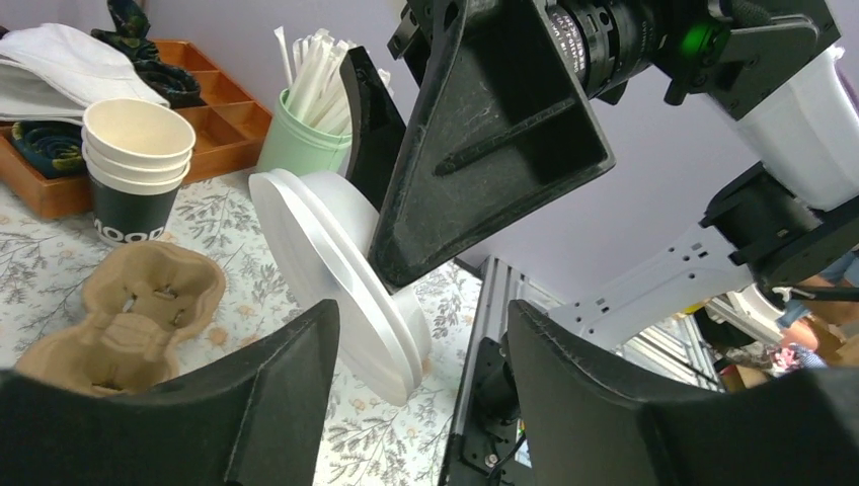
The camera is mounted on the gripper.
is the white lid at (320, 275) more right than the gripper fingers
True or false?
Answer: False
